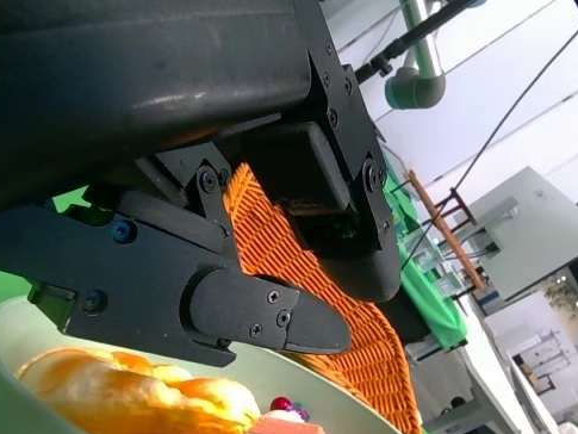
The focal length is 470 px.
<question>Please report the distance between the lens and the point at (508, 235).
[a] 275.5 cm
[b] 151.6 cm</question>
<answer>b</answer>
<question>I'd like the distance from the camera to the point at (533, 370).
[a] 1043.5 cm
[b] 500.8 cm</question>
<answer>b</answer>
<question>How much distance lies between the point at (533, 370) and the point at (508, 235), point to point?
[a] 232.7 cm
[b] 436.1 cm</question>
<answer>b</answer>
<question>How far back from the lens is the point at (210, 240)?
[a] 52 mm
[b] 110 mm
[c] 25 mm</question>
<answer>b</answer>
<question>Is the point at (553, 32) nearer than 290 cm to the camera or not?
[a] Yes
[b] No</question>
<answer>a</answer>
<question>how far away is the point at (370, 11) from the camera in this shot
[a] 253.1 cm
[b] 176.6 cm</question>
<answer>b</answer>
